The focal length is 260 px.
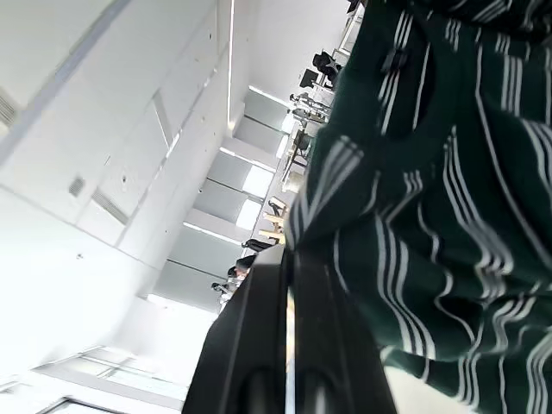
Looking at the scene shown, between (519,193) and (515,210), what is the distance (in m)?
0.01

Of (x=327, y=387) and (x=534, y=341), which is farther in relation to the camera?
(x=534, y=341)

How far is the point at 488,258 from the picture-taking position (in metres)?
0.14

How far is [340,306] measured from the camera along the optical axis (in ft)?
0.21

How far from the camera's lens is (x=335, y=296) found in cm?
6.7

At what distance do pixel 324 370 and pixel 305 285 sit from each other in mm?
21

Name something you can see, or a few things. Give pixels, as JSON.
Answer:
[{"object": "shirt", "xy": [431, 199]}]

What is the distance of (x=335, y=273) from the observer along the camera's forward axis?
0.07 m

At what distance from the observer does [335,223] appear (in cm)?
11.1

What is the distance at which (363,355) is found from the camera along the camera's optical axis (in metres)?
0.06

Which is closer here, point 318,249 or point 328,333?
point 328,333

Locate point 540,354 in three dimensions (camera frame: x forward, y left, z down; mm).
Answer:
(141, -143, 71)

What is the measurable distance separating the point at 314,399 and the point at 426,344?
0.309 ft

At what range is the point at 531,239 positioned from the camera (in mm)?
147

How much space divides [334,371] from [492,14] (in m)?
0.24

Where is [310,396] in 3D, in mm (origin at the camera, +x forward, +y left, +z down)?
(50, -5, 33)

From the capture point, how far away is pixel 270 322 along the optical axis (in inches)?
2.47

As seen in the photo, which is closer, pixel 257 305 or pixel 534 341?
pixel 257 305
